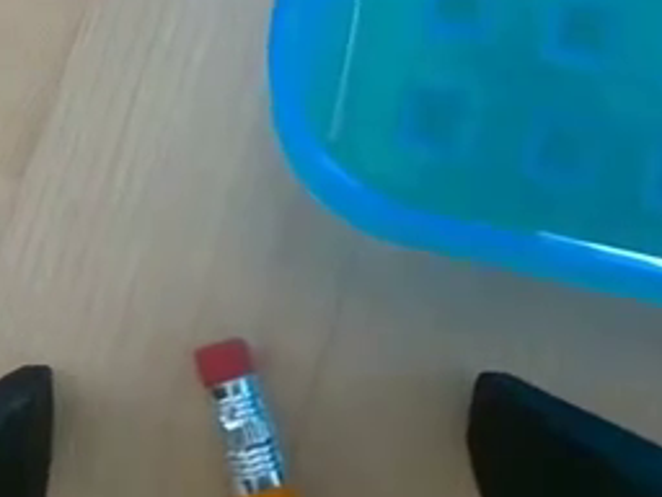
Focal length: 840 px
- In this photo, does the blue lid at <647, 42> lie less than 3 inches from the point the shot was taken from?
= no
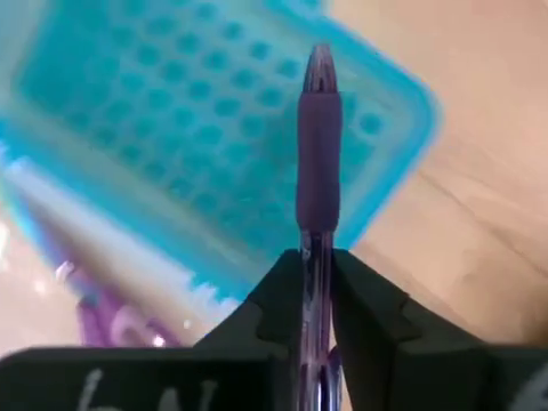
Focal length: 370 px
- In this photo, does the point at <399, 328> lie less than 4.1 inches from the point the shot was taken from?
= yes
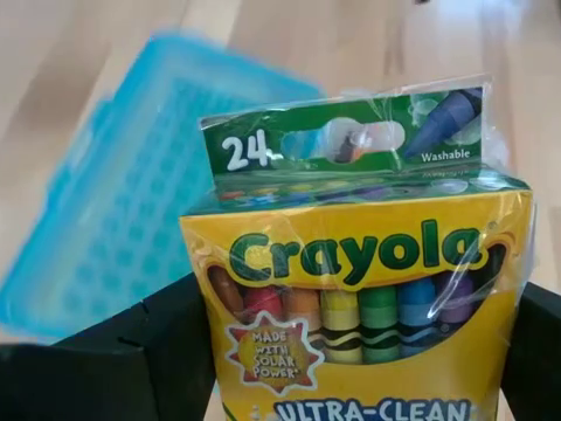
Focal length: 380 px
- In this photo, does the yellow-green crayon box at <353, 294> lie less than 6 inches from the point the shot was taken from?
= yes
